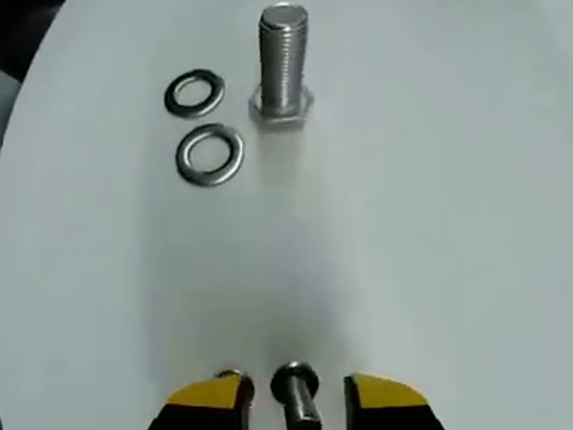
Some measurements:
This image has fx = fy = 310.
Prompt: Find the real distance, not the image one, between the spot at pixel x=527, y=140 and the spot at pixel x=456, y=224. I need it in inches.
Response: 4.1 inches

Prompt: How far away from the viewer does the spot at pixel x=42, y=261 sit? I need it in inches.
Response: 5.5 inches

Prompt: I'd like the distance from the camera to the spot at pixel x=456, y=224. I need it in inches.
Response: 5.9 inches

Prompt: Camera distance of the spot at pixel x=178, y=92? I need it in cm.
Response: 17.0 centimeters

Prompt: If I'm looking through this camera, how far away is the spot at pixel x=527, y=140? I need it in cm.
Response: 17.3 centimeters

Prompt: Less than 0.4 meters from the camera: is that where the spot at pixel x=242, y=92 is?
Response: yep

